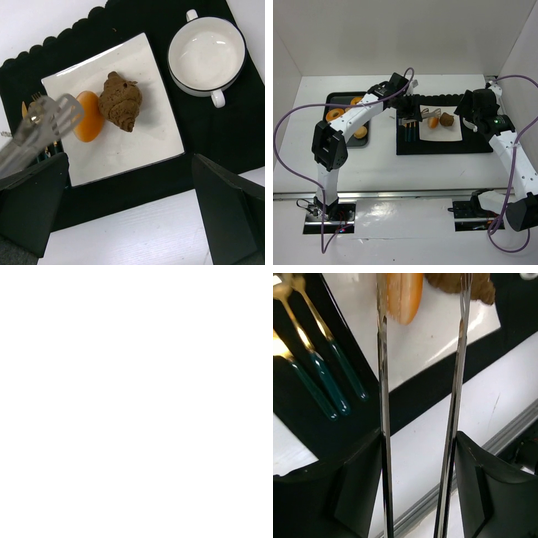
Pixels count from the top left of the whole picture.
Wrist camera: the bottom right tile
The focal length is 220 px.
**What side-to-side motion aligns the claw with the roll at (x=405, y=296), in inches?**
The arm's lateral step to align the jaws with the roll at (x=405, y=296) is 0.7 in to the left.

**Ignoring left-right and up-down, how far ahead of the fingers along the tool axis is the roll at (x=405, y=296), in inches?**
The remaining forward travel before the fingers are even with the roll at (x=405, y=296) is 5.7 in.

